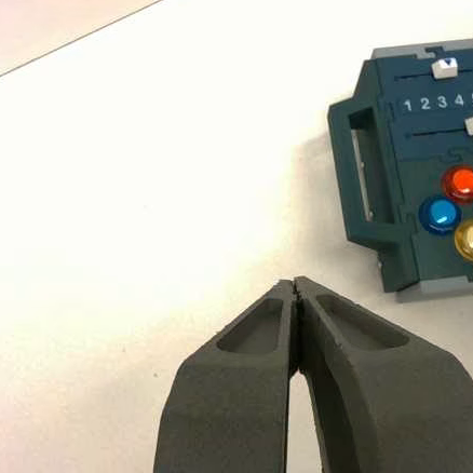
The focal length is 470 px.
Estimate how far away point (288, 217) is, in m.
0.468
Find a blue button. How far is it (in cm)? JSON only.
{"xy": [441, 214], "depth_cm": 36.7}
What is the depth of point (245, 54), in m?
0.519
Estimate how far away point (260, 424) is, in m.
0.069
